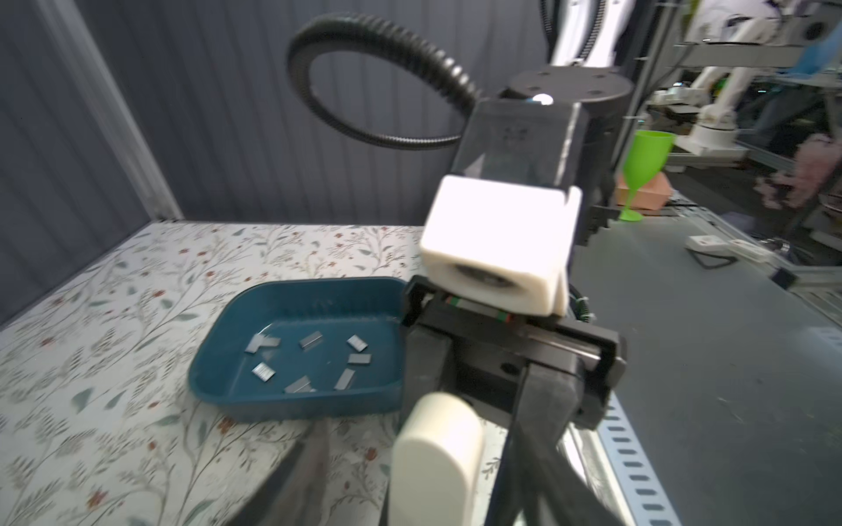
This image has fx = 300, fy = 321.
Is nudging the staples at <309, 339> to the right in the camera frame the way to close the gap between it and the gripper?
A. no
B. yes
B. yes
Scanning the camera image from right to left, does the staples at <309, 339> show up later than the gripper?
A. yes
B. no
A. yes
